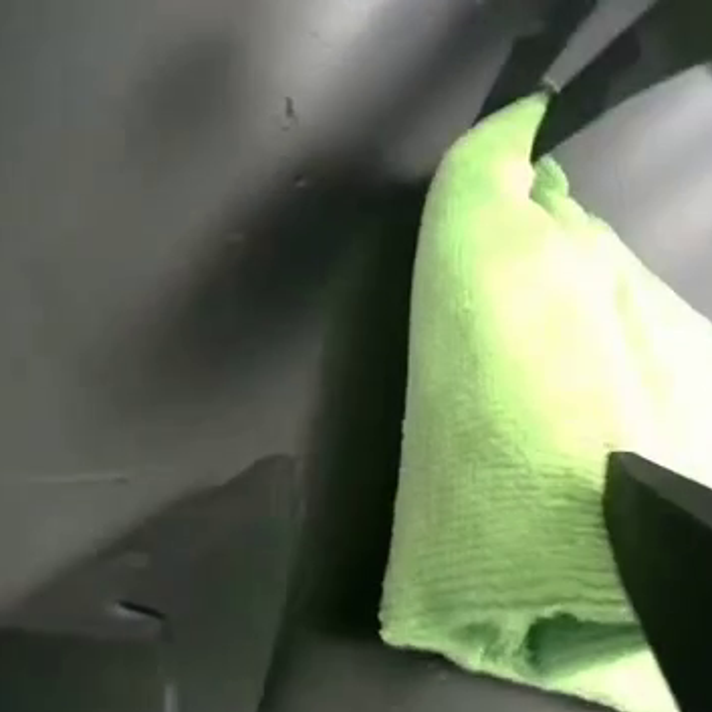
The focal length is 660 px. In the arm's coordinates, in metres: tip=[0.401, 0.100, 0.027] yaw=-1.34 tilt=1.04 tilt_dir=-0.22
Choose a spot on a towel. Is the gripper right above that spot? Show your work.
Towel: at (547, 444)
Where the gripper would land: (401, 497)
Offset right in the picture ≈ 0.015 m
Offset up in the picture ≈ 0.006 m
Picture right, in the arm's axes = (cos(yaw), sin(yaw)) = (cos(-1.34), sin(-1.34)) = (0.229, -0.973)
Picture up, in the arm's axes = (-sin(yaw), cos(yaw)) = (0.973, 0.229)
Move = offset right * picture right + offset up * picture up = 0.015 * (0.229, -0.973) + 0.006 * (0.973, 0.229) = (0.009, -0.013) m
Goal = tip + move = (0.401, 0.100) + (0.009, -0.013) = (0.410, 0.087) m
Distance to move = sqrt(0.009^2 + (-0.013)^2) = 0.016 m
Lined up (within 0.02 m)? 0.016 < 0.02, so yes
